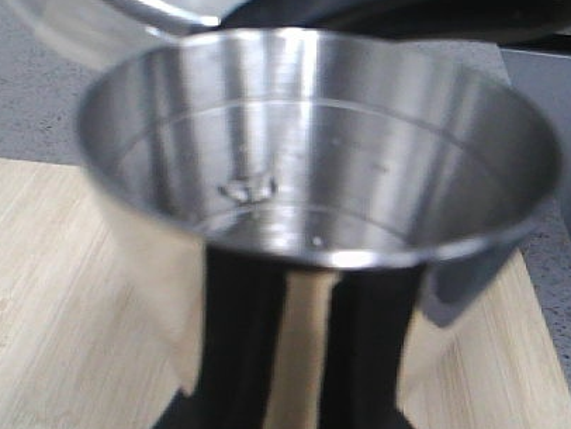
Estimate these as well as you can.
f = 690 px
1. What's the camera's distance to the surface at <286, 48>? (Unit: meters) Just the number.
0.10
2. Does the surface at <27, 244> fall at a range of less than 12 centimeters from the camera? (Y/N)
N
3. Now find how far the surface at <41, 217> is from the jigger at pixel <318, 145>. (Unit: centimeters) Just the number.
22
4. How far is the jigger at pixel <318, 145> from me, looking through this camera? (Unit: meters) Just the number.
0.11
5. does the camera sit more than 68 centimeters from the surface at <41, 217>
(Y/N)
N
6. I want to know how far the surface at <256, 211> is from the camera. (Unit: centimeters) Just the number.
11
